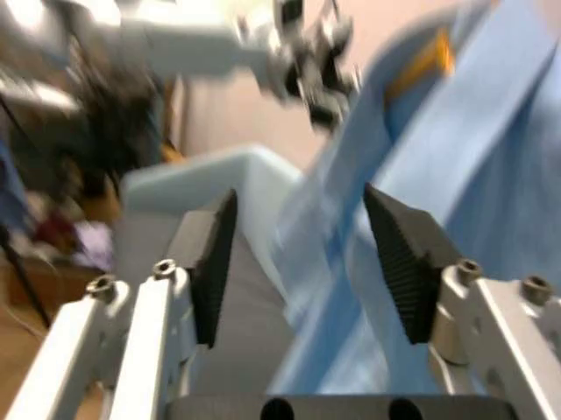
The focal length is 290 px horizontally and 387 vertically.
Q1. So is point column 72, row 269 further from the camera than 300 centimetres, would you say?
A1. No.

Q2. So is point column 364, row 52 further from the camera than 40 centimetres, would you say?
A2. Yes.

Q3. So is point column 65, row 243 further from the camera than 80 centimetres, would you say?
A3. Yes.

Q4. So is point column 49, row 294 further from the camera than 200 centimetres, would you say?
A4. No.

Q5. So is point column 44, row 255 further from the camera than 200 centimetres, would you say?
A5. No.

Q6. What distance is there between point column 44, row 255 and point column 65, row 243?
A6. 96 millimetres.

